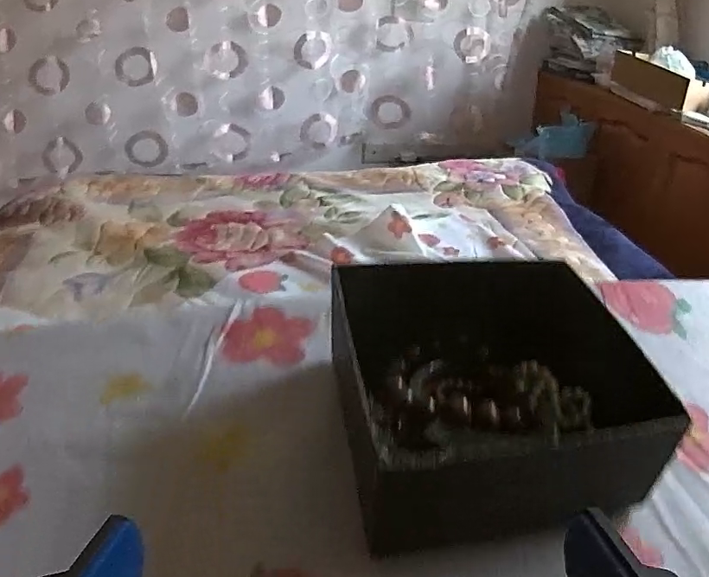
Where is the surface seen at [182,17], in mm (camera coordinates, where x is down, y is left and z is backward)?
(-962, 587, -1617)

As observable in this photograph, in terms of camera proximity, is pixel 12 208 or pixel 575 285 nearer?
pixel 575 285

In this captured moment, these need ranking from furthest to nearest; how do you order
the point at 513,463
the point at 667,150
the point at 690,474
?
the point at 667,150 > the point at 690,474 > the point at 513,463

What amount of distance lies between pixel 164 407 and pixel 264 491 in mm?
73

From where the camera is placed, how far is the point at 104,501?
0.645 ft

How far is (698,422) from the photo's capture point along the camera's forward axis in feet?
0.808

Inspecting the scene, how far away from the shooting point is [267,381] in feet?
0.876

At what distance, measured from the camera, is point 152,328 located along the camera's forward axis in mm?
302

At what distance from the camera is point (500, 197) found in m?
1.203

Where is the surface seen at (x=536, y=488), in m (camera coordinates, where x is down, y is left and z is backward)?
(0.069, -0.065, -0.170)

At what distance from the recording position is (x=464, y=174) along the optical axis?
131.2 cm

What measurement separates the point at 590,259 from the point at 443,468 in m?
0.967

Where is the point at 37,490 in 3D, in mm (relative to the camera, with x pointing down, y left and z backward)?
(86, 144, -196)

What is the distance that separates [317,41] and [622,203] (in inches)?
48.05

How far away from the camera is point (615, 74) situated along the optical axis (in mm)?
1645

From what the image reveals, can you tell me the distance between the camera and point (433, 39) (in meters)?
1.870

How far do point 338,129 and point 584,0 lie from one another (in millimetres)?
1230

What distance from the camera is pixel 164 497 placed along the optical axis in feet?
0.660

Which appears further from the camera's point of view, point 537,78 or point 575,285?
point 537,78

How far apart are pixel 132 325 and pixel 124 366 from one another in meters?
0.038

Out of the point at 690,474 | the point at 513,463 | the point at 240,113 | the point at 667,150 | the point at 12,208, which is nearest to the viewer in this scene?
the point at 513,463

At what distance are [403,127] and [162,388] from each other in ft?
6.320

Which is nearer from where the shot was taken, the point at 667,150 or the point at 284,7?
the point at 667,150
